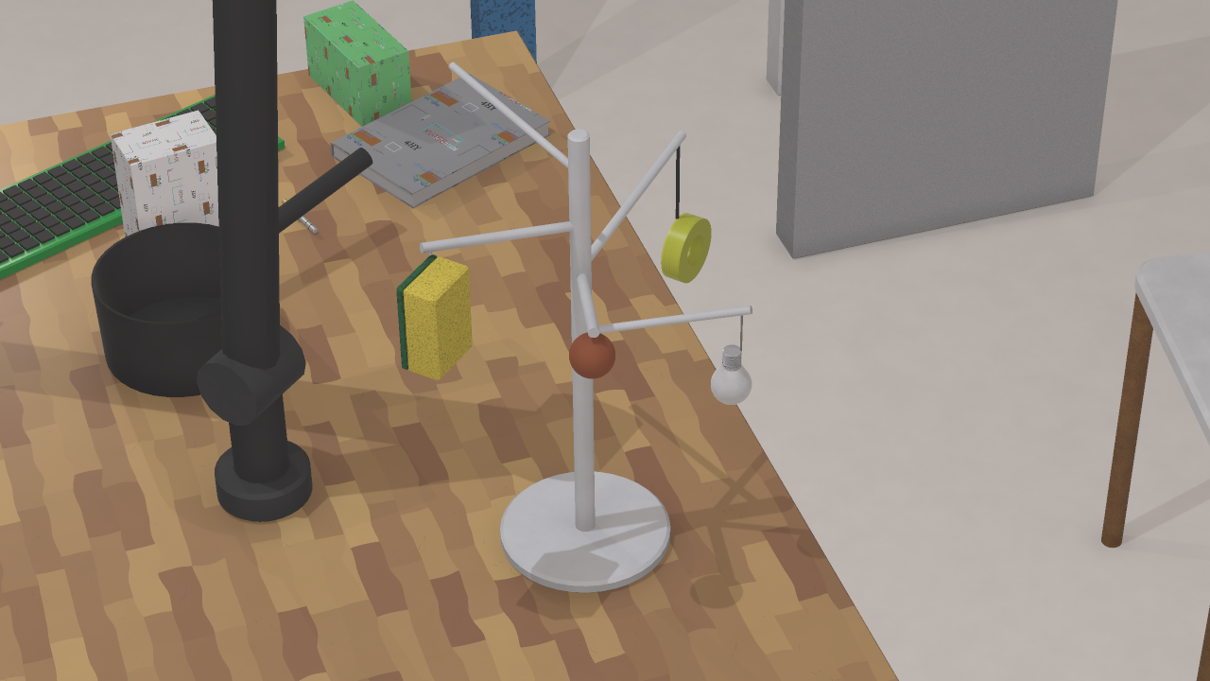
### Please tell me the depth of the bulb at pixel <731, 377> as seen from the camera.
2.40 m

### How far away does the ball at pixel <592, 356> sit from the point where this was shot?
2.30 m

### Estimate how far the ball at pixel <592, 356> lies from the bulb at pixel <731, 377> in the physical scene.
0.16 m

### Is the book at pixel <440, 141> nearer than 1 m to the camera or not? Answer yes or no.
No

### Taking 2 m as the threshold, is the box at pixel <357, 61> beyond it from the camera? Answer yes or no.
Yes

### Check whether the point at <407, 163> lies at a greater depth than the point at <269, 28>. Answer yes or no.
Yes

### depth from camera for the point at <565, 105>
4.57 m

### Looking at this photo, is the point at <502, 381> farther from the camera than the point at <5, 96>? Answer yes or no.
No

